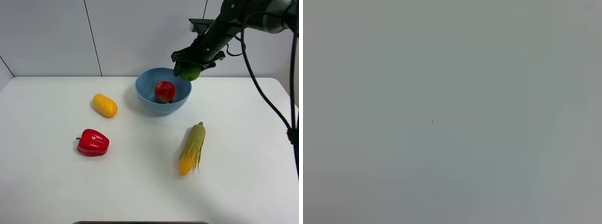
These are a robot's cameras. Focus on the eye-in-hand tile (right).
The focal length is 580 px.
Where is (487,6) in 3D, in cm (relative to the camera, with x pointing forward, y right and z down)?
(38.6, 2.3, -7.1)

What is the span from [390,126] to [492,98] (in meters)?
0.065

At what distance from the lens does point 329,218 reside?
323 millimetres

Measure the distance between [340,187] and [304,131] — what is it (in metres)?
0.040

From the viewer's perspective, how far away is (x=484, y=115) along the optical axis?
0.356 m

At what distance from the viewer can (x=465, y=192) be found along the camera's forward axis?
336 mm

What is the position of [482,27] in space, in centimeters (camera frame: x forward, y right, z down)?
(37.9, 2.0, -5.6)

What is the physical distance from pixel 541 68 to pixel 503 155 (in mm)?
66

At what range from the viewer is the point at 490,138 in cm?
35.1

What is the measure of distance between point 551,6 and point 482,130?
0.346ft

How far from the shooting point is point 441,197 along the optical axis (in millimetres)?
334

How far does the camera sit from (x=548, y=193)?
0.340 metres

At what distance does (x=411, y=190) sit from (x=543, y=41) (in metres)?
0.132

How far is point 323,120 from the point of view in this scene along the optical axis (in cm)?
34.3

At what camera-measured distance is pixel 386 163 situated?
1.108ft

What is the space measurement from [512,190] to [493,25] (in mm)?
111

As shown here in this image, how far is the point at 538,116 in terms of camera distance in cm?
35.9

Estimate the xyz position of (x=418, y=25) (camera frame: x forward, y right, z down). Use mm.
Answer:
(374, -22, -56)
